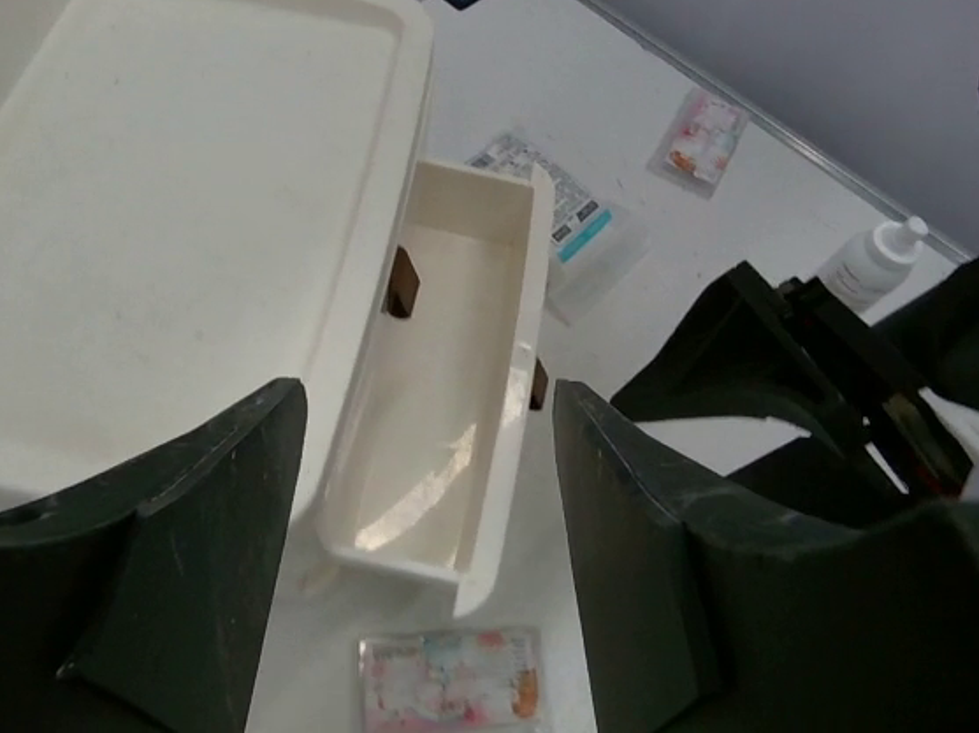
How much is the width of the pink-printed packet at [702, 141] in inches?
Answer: 2.5 inches.
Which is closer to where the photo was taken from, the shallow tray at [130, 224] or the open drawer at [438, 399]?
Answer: The shallow tray.
